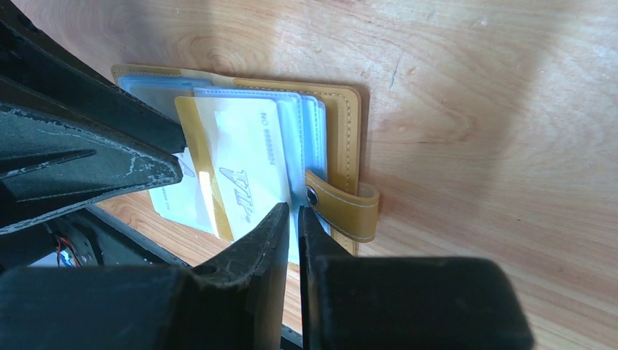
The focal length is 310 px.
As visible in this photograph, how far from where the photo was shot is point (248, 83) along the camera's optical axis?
138mm

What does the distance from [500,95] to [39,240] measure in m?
0.464

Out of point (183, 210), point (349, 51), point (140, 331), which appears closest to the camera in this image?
point (140, 331)

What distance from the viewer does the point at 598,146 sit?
88 millimetres

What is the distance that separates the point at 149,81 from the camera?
0.167 metres

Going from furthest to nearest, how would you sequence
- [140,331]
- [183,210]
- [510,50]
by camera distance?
[183,210], [510,50], [140,331]

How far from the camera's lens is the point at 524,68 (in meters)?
0.089

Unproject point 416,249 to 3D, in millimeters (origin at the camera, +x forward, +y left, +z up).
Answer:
(134, -47, -32)

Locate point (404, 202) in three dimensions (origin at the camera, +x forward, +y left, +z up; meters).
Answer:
(0.127, -0.040, -0.012)

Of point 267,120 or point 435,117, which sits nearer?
point 435,117

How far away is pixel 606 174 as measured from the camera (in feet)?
0.293

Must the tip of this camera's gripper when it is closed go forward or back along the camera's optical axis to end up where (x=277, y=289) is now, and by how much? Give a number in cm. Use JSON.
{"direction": "back", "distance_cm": 4.0}

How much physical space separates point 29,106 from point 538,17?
6.49 inches

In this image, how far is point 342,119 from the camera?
120mm

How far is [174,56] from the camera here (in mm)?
161

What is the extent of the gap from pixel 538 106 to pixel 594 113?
1.3 cm

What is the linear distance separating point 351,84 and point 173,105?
0.098 metres

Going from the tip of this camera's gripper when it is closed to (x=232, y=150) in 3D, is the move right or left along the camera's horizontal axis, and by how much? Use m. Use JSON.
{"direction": "left", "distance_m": 0.029}

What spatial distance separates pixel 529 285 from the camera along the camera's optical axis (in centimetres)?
11.4

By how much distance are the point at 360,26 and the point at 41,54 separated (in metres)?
0.131

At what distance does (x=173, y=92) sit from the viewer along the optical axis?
0.159m

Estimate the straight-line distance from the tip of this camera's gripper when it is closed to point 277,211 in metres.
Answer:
0.015

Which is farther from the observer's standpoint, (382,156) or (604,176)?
(382,156)

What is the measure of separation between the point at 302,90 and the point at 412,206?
64 mm

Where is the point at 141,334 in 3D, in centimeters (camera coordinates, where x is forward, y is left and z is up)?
(3.0, 1.6, -1.5)

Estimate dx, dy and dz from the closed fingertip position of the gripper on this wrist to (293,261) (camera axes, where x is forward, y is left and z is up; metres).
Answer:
(0.019, 0.001, -0.029)

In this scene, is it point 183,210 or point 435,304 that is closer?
point 435,304
